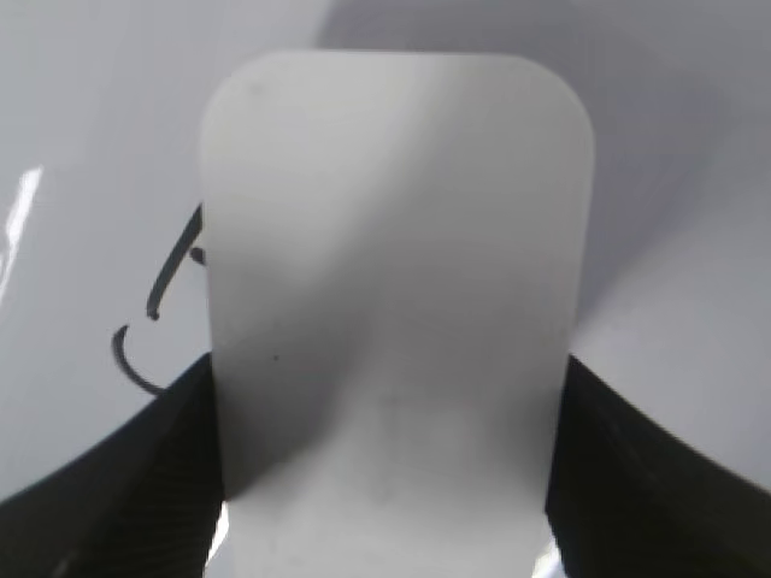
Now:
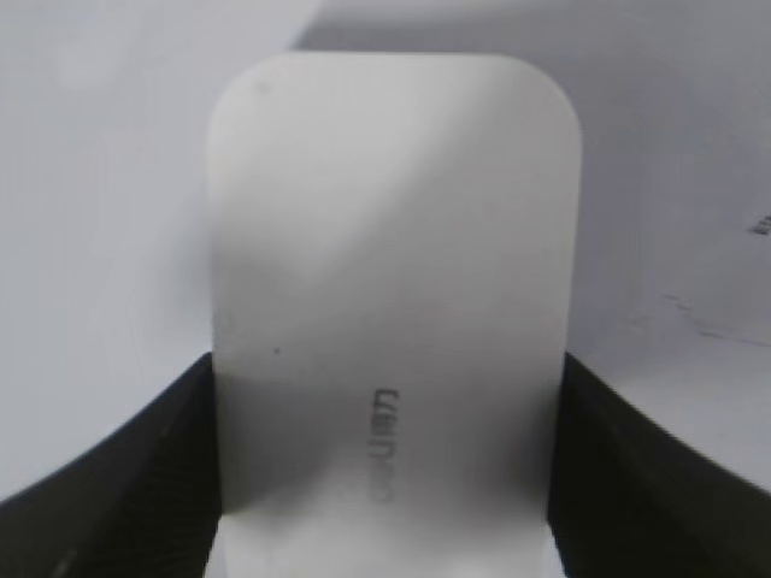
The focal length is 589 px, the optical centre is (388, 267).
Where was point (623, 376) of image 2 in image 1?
[197, 343]
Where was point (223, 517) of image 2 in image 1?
moved
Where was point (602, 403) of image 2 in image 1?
on the gripper
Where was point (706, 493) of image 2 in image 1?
on the gripper
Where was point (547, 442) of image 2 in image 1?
on the gripper
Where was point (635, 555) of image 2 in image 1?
on the gripper
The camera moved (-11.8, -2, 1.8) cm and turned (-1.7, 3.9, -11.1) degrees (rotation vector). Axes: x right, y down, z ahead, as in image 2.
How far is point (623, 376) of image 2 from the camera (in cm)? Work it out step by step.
Same point in image 1: (197, 343)
Lens distortion: small
Corrected for the turn = (197, 343) rotated by (1.7, -3.9, 11.1) degrees = (143, 284)
Shift in x = 143 - 623 = -480 px
Pixels from centre = 143 - 388 = -245 px
Depth = (focal length · move right - pixels from centre · move ahead) / shift = (589 · (-11.8) - (-245) · 1.8) / (-480) = (-6950.2 - (-441)) / (-480) = -6509.2 / (-480) = 13.6 cm
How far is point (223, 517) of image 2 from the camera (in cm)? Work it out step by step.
Same point in image 1: it moved, so can't triangulate
Estimated depth ≈ 10.6 cm
